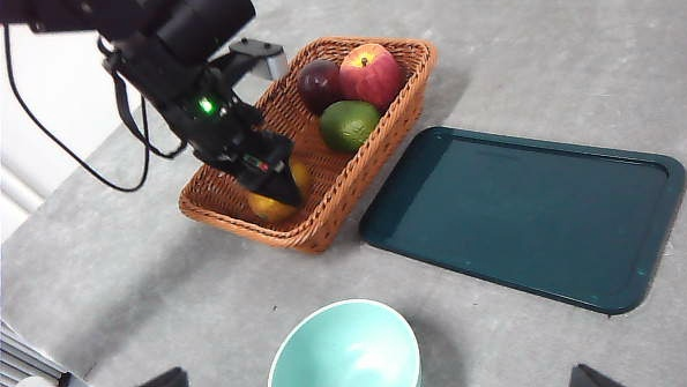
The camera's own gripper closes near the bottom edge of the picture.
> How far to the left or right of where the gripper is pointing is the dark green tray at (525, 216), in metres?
right: 0.133 metres
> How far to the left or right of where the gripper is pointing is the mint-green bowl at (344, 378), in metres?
left: 0.029 metres
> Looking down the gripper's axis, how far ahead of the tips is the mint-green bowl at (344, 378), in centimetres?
26.2 centimetres
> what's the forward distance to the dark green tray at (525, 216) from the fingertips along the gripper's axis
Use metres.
0.348 metres
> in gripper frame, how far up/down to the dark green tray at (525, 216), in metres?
down: 0.064 metres
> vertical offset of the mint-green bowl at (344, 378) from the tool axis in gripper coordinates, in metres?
down: 0.178 metres
